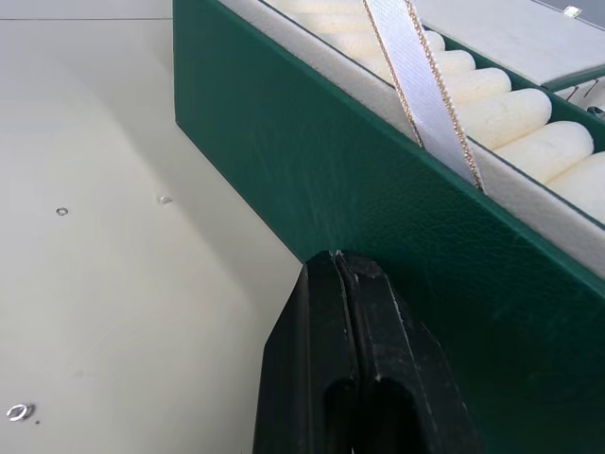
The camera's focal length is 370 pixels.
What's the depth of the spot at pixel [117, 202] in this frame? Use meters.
0.122 m.
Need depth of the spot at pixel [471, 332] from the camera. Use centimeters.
7.3 cm.
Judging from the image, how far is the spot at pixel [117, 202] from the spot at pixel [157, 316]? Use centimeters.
4.5 cm.
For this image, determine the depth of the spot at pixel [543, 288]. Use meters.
0.063 m.
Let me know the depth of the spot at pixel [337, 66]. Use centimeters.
8.3 cm.
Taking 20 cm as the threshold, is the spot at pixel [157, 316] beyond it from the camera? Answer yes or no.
No.
